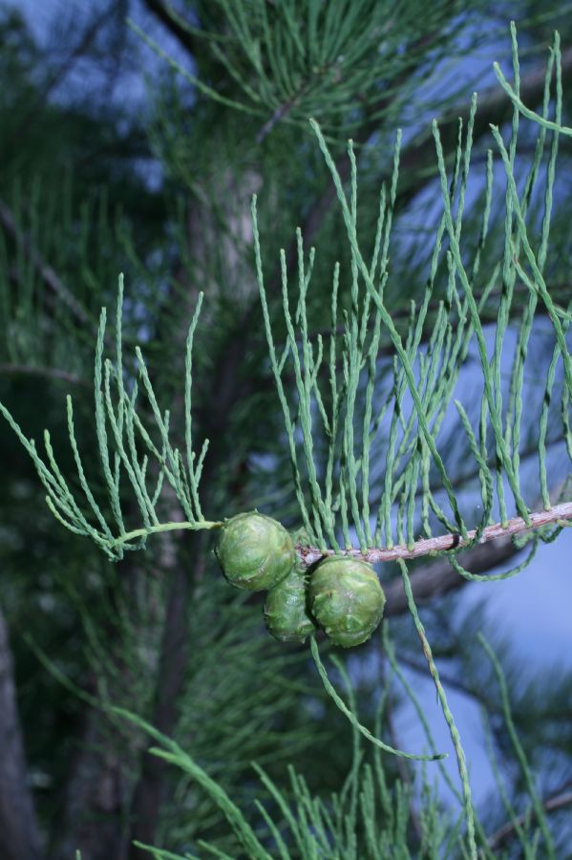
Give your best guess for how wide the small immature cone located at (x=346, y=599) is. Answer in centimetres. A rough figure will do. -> Around 2 centimetres, I'd say.
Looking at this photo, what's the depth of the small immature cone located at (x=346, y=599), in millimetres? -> 343 millimetres from the camera.
